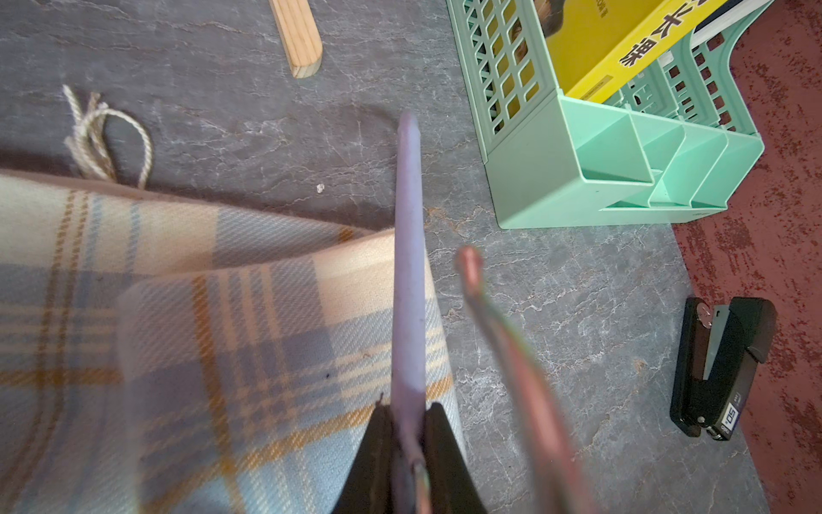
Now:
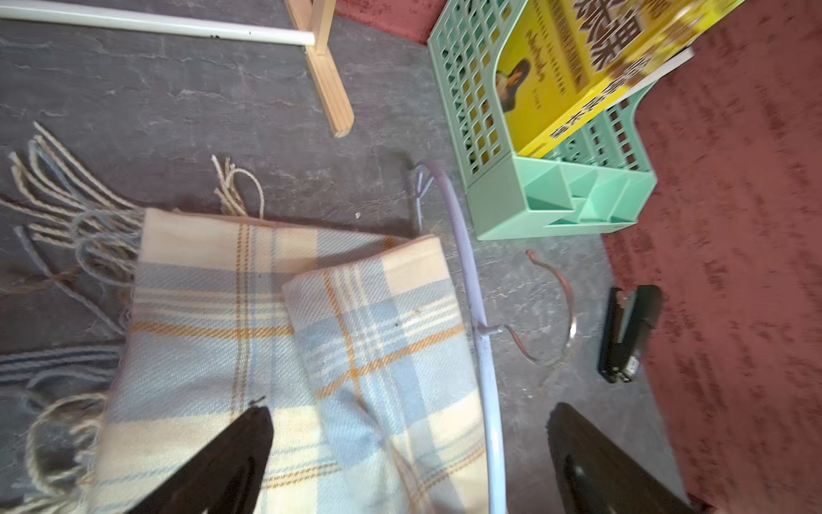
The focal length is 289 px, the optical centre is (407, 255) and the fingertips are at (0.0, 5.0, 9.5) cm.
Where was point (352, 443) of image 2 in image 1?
out of view
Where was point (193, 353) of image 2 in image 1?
out of view
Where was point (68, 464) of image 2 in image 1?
out of view
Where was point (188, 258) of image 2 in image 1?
out of view
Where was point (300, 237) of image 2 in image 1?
[186, 217]
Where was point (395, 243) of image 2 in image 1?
[353, 236]
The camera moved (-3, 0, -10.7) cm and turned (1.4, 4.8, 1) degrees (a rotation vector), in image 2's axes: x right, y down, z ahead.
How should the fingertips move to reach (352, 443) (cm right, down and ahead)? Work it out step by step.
Same point in image 1: out of view, so can't triangulate
Estimated depth ≈ 22.9 cm
Right of the camera ≈ -4.4 cm
Down from the camera ≈ 14.0 cm
From the fingertips = (right, down, depth) - fingertips = (-4.4, 14.0, 22.9) - (0.0, 5.0, 9.5) = (-4.4, 9.0, 13.4) cm
Would closing now pinch that exact spot? no
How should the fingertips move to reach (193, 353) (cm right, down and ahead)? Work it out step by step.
Same point in image 1: out of view, so can't triangulate
Estimated depth ≈ 20.7 cm
Right of the camera ≈ -15.4 cm
Down from the camera ≈ 6.6 cm
From the fingertips = (right, down, depth) - fingertips = (-15.4, 6.6, 20.7) - (0.0, 5.0, 9.5) = (-15.4, 1.6, 11.2) cm
Would closing now pinch that exact spot? no
